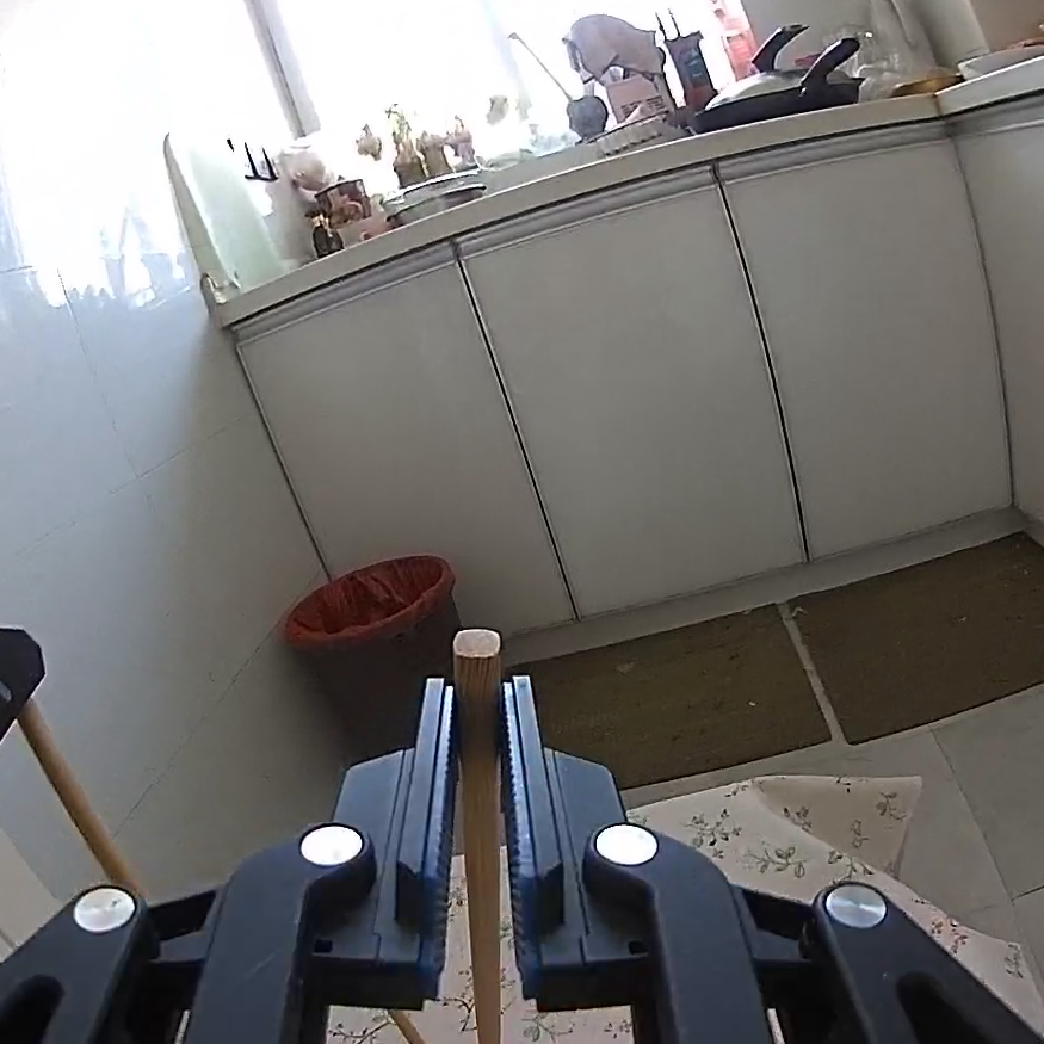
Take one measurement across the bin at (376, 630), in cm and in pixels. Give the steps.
Real span ≈ 22.3 cm
Edge pixels: (321, 690), (456, 616)
Span in pixels = √((456 − 321)² + (690 − 616)²) = 154 px
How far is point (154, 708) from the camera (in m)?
0.779
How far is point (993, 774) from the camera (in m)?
0.680
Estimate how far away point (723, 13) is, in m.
1.288
